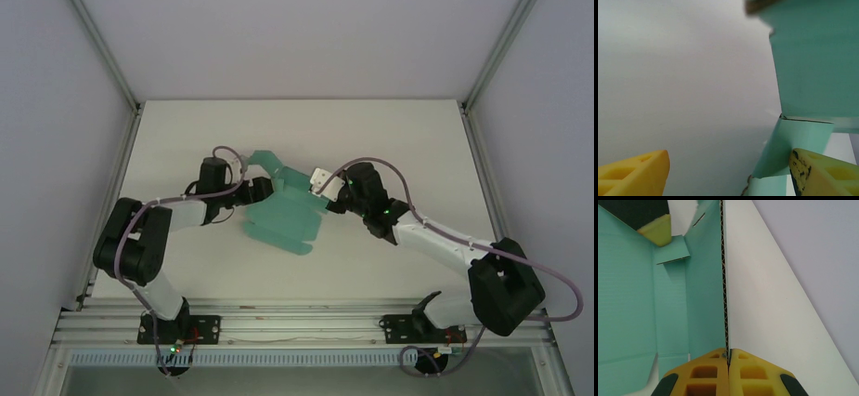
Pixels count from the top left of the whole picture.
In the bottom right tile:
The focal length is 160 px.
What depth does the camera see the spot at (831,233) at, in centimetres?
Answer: 41.6 centimetres
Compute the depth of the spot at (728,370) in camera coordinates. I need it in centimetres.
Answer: 6.7 centimetres
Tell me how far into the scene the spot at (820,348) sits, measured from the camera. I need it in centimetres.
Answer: 42.5 centimetres
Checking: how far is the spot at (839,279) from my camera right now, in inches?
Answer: 16.7 inches
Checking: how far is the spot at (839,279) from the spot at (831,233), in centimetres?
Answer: 12.6 centimetres
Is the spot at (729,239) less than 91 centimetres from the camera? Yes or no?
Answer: yes
